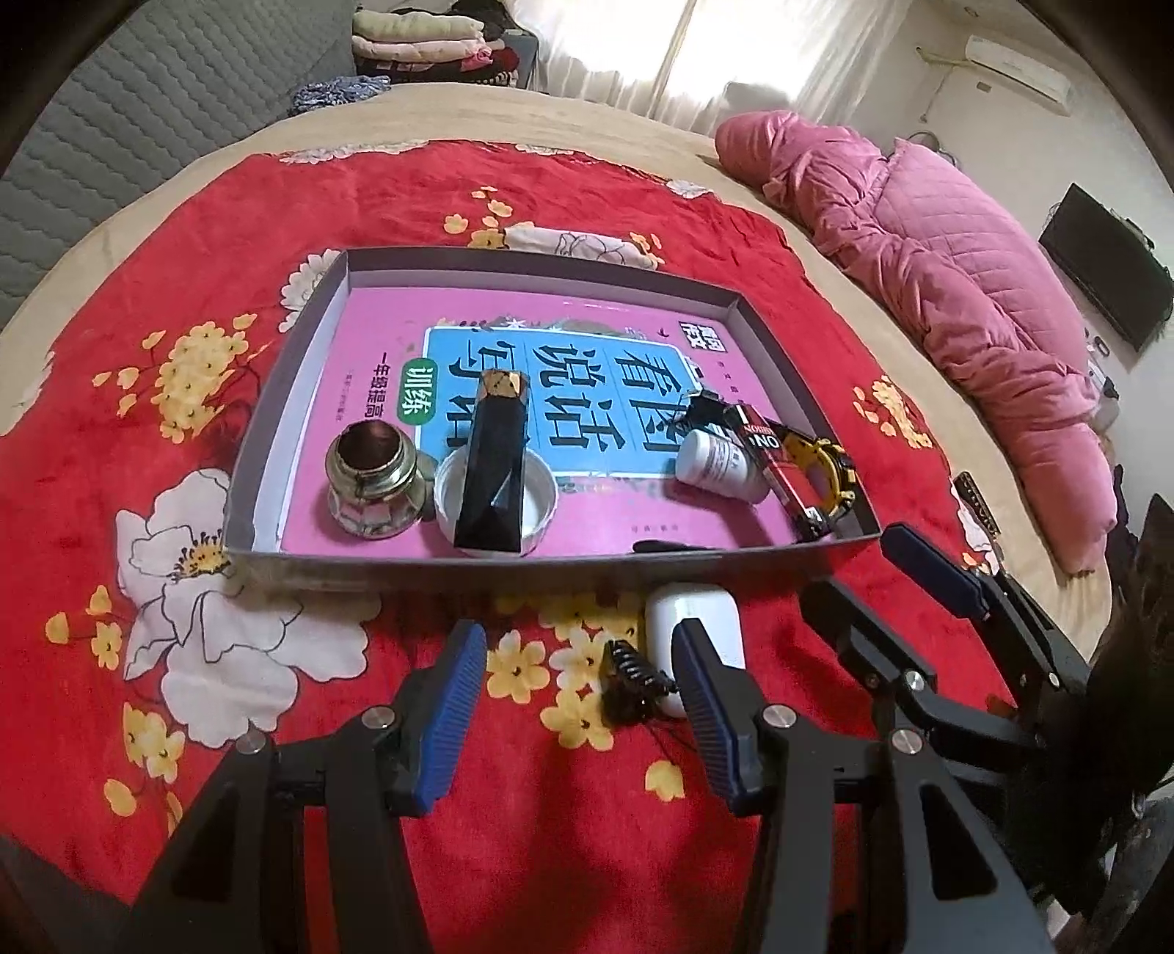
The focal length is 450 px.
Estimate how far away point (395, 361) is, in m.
0.223
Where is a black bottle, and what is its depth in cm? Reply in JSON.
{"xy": [491, 477], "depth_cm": 15.2}
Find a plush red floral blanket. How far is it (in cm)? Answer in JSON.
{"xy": [309, 243], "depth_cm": 26.7}
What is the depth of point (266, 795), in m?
0.050
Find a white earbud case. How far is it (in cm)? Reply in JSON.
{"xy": [717, 608], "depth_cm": 18.5}
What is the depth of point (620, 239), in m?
0.356
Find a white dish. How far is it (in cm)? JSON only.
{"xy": [539, 506], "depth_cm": 18.3}
